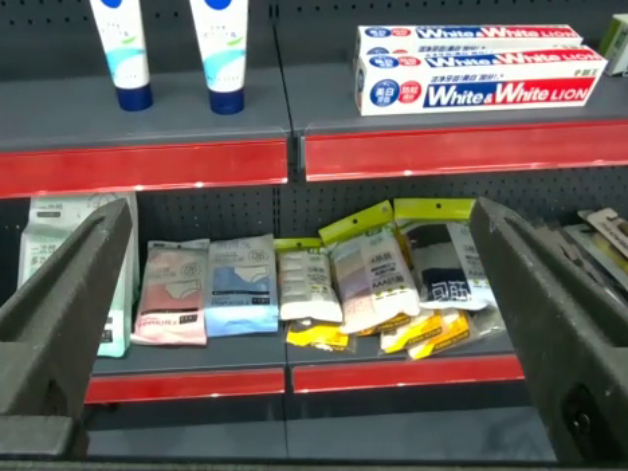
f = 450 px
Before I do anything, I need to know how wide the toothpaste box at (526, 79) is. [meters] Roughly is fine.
Approx. 0.05 meters.

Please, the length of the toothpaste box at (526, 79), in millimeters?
Approx. 219 millimeters.

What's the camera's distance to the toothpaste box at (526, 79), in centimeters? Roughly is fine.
Approx. 40 centimeters.

